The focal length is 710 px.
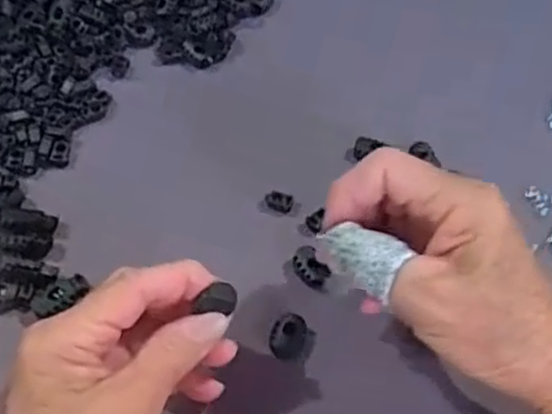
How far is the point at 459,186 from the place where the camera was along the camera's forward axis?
0.29m

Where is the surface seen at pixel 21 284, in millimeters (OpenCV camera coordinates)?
(-128, 39, 365)

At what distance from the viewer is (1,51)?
18.14 inches

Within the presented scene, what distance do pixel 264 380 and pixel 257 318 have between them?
3.3 cm

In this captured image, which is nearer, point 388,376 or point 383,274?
point 383,274

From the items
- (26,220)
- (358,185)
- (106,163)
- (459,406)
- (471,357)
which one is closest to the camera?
(471,357)

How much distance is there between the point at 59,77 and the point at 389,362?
26.7cm

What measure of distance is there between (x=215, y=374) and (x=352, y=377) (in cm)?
6.8

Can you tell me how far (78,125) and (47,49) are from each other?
6.6 cm

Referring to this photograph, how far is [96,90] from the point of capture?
45.3 centimetres

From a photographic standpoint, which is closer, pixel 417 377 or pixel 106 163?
pixel 417 377

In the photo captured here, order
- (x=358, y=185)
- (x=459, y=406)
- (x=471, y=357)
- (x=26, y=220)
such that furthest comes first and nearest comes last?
(x=26, y=220), (x=459, y=406), (x=358, y=185), (x=471, y=357)

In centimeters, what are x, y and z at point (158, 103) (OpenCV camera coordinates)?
(-7.3, -6.4, 44.9)

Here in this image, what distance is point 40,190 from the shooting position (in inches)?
16.21

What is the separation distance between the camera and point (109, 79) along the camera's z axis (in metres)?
0.46

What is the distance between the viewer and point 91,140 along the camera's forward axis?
43.3 cm

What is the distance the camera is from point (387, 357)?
365 millimetres

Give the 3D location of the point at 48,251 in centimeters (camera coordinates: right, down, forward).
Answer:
(-12.0, 2.4, 38.4)

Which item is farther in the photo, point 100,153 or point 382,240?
point 100,153

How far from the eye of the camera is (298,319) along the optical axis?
0.36 m

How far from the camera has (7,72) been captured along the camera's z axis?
45.3cm

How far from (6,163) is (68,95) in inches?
2.36

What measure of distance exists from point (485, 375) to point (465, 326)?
0.071 ft
